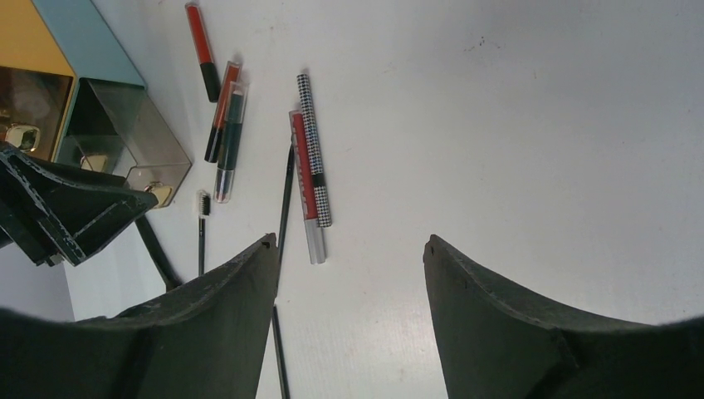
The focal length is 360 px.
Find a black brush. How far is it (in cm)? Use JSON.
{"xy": [203, 197], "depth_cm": 39.6}
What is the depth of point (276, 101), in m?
0.33
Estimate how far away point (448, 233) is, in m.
0.25
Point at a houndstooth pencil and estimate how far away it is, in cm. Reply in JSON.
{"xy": [304, 83], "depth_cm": 29.9}
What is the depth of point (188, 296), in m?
0.09
